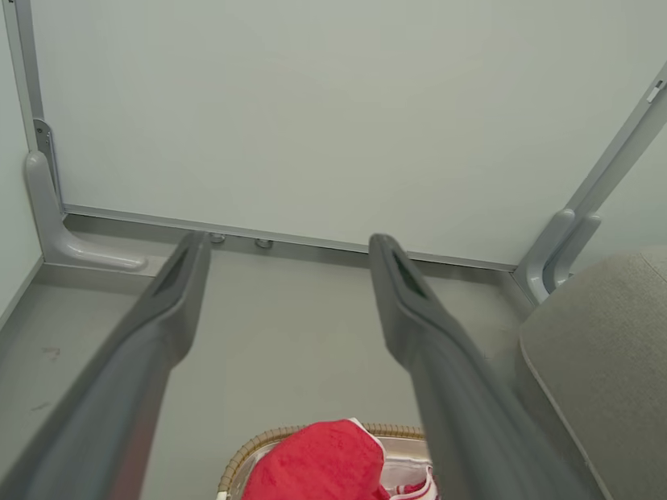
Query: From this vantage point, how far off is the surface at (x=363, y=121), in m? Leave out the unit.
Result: 0.636
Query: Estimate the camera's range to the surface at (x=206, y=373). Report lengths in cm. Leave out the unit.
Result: 58.7
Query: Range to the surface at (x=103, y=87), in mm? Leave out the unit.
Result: 525
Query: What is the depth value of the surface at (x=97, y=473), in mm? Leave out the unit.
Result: 52
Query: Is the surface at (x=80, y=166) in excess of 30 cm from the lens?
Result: Yes
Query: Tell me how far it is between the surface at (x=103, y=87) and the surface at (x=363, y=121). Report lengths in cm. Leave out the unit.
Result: 40.8
